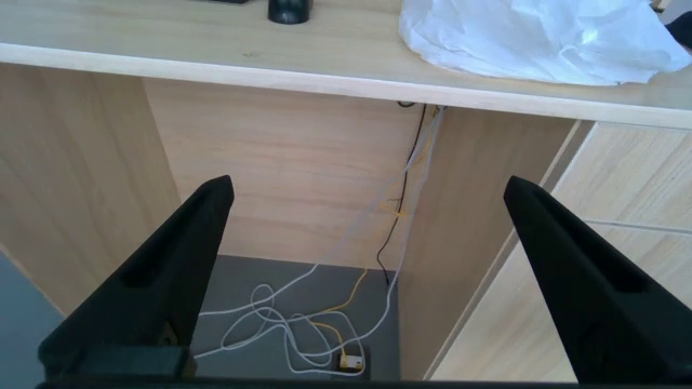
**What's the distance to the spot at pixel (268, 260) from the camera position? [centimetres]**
around 112.9 cm

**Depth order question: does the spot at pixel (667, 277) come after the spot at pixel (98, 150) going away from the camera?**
no

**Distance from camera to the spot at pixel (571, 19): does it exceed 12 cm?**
yes

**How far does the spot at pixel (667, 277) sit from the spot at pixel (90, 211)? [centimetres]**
around 90.3 cm

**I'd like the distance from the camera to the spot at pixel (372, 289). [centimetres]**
around 107.5 cm

